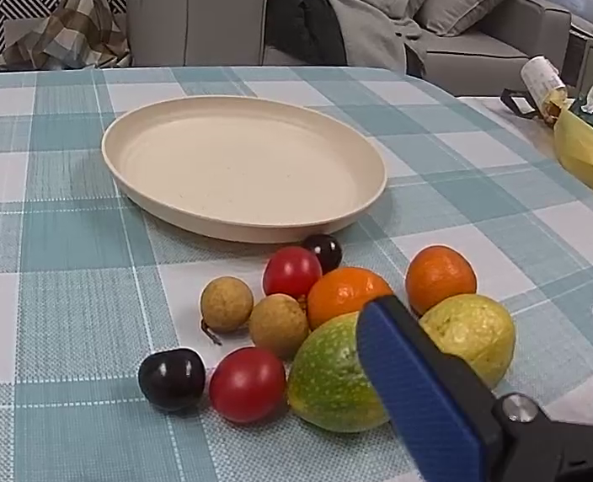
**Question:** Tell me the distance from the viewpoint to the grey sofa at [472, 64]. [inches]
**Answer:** ~64.5 inches.

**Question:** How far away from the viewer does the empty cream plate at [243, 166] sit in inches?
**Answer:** ~17.5 inches.

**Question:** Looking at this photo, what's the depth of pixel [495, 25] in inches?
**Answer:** ~75.3 inches.

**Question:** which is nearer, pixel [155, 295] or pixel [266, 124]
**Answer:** Pixel [155, 295].

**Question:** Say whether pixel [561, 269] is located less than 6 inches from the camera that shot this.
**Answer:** Nope.

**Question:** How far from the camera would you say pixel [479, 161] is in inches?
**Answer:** ~21.9 inches.

